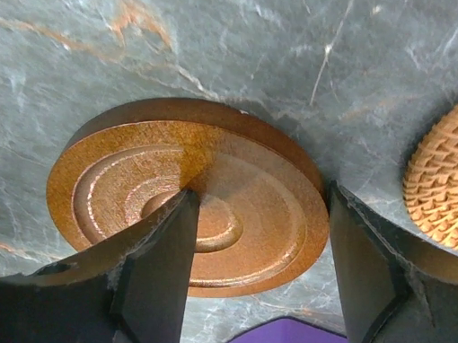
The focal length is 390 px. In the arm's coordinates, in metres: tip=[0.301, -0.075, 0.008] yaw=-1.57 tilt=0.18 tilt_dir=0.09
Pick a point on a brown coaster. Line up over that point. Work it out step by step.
Brown coaster: at (161, 145)
Going straight down, the gripper lands at: (262, 193)
Gap right in the picture ≈ -0.034 m
Gap up in the picture ≈ 0.027 m
Picture right, in the arm's axes = (cos(yaw), sin(yaw)) = (cos(-1.57), sin(-1.57)) = (0.001, -1.000)
Picture up, in the arm's axes = (-sin(yaw), cos(yaw)) = (1.000, 0.001)
Move = gap right × picture right + gap up × picture up = -0.034 × (0.001, -1.000) + 0.027 × (1.000, 0.001) = (0.027, 0.034) m
Goal = tip + move = (0.301, -0.075) + (0.027, 0.034) = (0.328, -0.041) m
Length of the move = √(0.027² + 0.034²) = 0.043 m
Lined up to begin with (within 0.02 m)? 0.043 ≥ 0.02, so no
